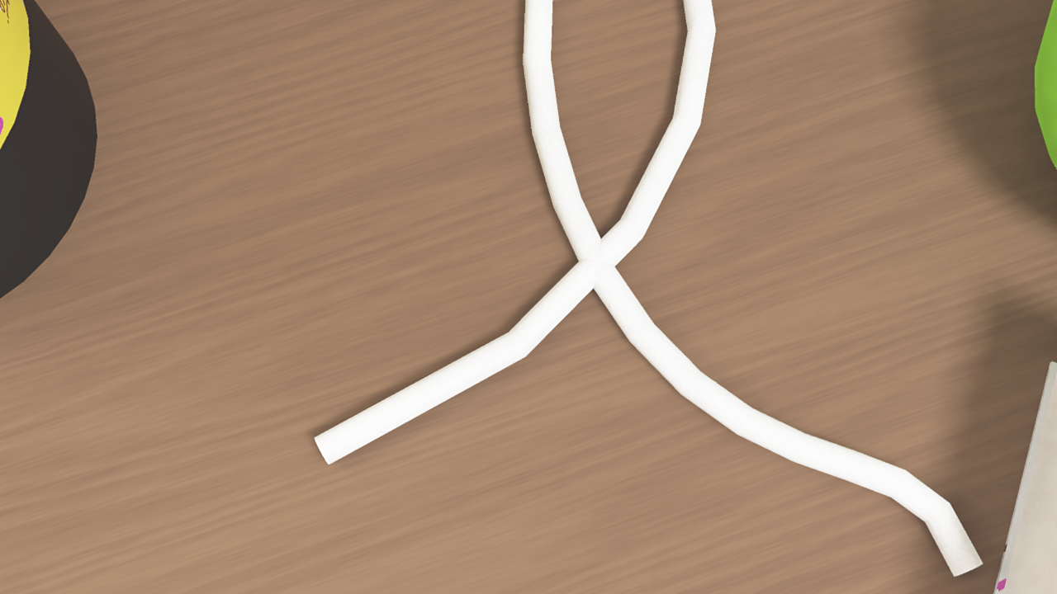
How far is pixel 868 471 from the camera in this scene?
0.827 ft

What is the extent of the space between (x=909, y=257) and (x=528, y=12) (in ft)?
0.339

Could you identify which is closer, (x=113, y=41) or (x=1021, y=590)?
(x=1021, y=590)

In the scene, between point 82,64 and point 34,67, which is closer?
point 34,67

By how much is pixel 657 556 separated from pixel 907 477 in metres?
0.054

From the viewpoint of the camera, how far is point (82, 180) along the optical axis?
0.274 metres

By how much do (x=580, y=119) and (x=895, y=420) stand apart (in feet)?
0.318

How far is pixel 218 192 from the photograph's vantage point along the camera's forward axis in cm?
27.7

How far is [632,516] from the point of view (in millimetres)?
256

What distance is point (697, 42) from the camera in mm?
281

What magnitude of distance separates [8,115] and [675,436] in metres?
0.149

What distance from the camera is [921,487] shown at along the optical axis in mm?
251

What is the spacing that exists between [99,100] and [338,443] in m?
0.101

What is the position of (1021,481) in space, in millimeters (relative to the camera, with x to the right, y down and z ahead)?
(104, 39, 258)

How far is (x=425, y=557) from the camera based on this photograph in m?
0.253

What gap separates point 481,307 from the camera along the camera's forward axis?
0.269 meters

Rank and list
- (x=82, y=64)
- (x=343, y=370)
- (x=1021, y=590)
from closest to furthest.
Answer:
(x=1021, y=590)
(x=343, y=370)
(x=82, y=64)

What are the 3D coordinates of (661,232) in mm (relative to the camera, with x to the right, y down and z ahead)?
(30, -15, 274)

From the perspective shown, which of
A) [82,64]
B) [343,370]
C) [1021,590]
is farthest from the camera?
[82,64]

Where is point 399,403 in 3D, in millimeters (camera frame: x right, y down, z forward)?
(-27, 22, 256)

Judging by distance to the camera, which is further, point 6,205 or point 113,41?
point 113,41

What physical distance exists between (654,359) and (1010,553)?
8.3cm

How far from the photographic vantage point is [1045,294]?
0.270 m
